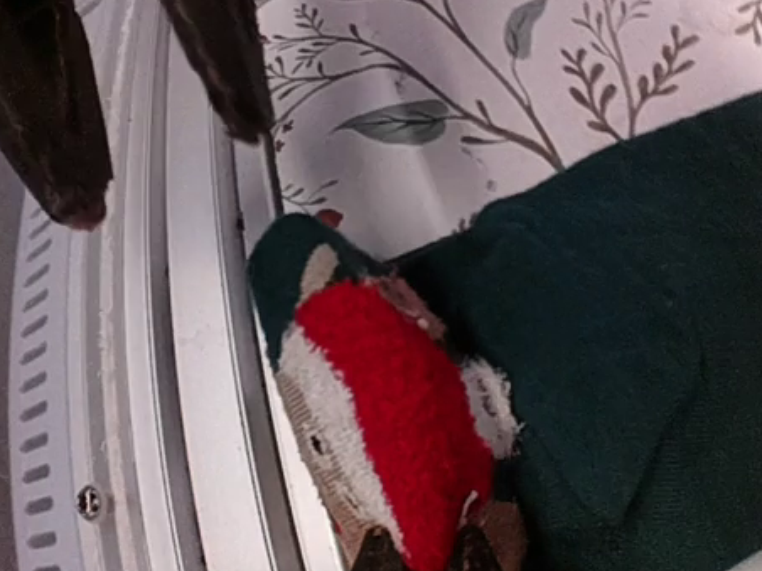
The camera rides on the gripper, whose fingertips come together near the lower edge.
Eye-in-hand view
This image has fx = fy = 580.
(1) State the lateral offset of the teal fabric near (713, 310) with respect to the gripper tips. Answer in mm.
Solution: 53 mm to the right
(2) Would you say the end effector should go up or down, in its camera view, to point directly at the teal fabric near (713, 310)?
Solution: up
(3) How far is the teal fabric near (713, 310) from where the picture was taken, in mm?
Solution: 96 mm
